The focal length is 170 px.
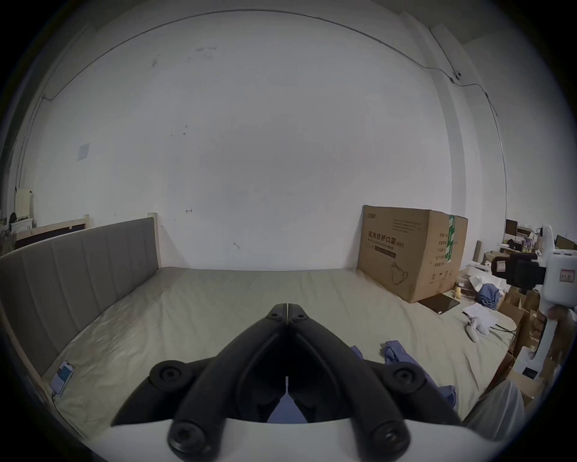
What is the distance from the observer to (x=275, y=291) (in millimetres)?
865

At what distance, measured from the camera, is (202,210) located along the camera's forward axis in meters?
1.038

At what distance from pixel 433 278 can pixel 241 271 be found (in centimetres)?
118.5

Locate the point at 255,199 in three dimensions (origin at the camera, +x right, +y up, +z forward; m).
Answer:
(-0.218, 0.208, 1.091)

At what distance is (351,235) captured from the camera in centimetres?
125.6

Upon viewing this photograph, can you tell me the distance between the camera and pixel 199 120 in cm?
92.7

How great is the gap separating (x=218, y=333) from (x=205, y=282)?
0.450m

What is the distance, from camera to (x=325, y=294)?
84.8cm

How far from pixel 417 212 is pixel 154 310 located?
1.322 meters

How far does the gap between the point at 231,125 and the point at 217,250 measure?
2.835ft

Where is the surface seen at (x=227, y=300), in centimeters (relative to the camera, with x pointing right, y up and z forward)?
(-28.5, -32.0, 72.1)

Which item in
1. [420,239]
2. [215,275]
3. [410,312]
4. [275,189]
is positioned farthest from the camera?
[275,189]

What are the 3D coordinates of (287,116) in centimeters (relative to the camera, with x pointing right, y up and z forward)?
(-1.1, 80.9, 102.8)

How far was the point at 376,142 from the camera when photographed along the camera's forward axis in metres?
1.164

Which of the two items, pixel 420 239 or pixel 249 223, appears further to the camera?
pixel 249 223

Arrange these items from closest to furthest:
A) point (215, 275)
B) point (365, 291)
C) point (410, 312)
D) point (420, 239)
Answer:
point (410, 312) < point (420, 239) < point (365, 291) < point (215, 275)

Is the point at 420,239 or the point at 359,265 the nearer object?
the point at 420,239

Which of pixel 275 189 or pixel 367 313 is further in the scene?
pixel 275 189

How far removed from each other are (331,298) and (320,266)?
1.491 ft

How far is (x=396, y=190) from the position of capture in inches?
49.82

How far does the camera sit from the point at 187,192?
100.0 centimetres

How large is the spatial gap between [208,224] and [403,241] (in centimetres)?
120.6

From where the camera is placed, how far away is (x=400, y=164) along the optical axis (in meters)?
1.231
